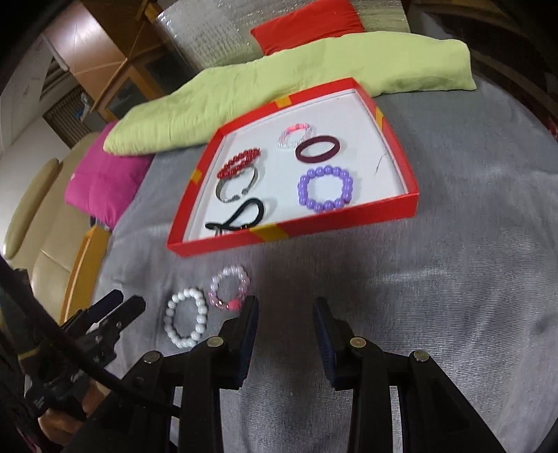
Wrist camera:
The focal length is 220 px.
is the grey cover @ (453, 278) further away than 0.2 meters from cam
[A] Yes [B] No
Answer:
B
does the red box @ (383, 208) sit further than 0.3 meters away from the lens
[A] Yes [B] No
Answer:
B
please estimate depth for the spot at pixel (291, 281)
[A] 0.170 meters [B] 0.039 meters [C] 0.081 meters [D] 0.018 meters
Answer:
A
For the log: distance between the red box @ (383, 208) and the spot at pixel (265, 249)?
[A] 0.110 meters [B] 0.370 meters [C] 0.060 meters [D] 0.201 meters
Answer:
A
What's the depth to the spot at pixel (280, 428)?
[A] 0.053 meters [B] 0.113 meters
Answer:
B
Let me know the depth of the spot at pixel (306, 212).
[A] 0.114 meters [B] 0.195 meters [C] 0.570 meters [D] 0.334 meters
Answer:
B
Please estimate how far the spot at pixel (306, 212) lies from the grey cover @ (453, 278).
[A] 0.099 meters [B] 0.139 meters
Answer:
B
